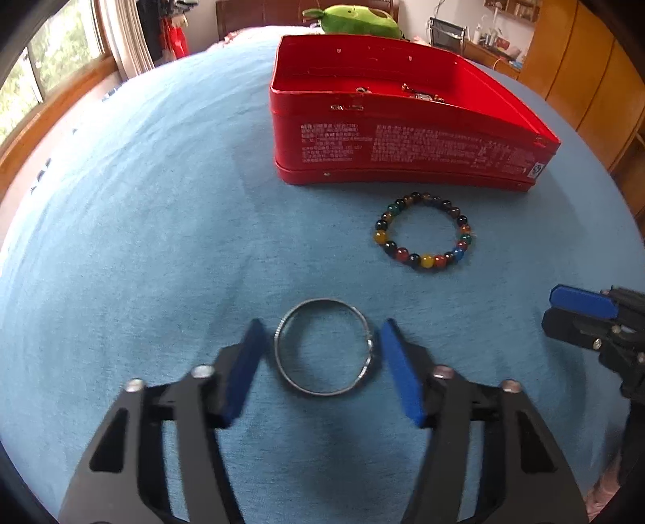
### What's farther from the viewpoint: the spot at 338,427 or the spot at 185,230?
spot at 185,230

### depth from camera for the open red tin at 402,145
In mm, please.
137

### Range to the spot at 239,127 in mm?
196

### From this vantage point, how far off is the blue cloth at 161,242 in mm?
138

### Estimate how far from the lens the spot at 303,211 is. In mm, please.
151

### i need the depth for the spot at 160,279
In mm, please.
127

